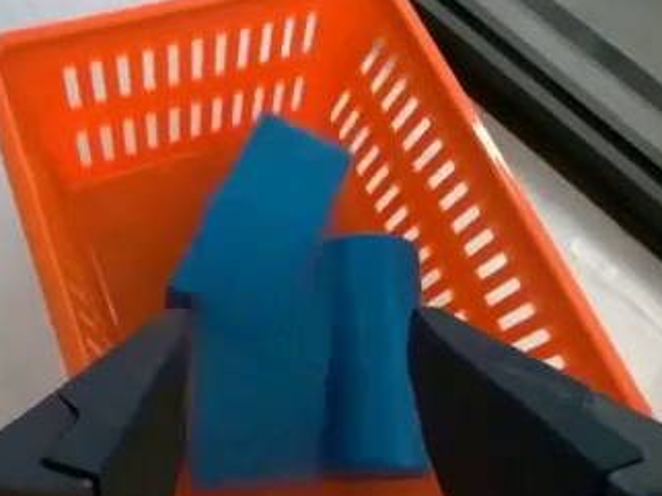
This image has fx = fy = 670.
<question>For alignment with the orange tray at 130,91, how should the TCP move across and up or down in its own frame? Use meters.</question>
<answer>left by 0.045 / up by 0.026</answer>
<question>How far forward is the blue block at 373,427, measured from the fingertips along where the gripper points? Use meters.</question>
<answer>0.040</answer>
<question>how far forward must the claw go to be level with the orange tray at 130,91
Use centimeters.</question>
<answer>9.3</answer>
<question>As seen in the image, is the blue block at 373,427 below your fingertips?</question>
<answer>yes</answer>
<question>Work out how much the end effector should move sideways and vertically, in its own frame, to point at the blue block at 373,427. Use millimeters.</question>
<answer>right by 19 / down by 47</answer>
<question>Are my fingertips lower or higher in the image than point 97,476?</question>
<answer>higher</answer>
